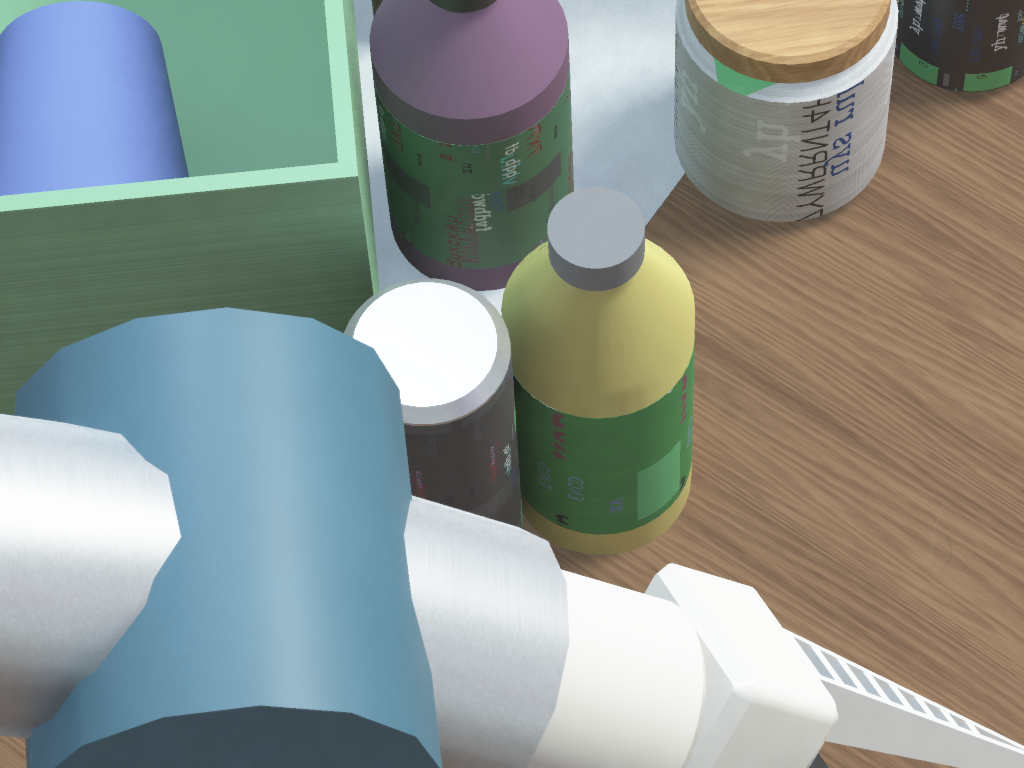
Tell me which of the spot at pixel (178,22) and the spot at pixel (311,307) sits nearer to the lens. The spot at pixel (311,307).
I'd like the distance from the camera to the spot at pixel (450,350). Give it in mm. 1043 millimeters.
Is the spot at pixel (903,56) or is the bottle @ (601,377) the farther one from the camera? The spot at pixel (903,56).
